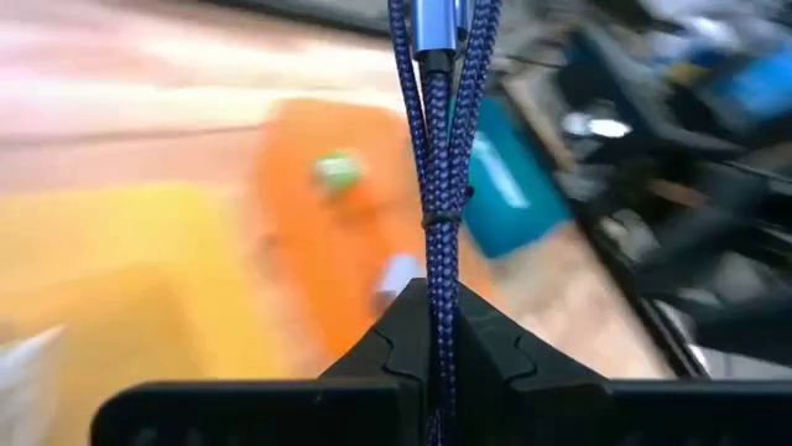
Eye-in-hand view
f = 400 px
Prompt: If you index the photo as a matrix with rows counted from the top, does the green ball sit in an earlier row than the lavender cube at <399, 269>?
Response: Yes.

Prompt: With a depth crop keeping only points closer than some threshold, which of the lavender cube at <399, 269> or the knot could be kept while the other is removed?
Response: The knot.

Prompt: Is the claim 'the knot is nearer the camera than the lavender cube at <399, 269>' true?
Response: Yes.

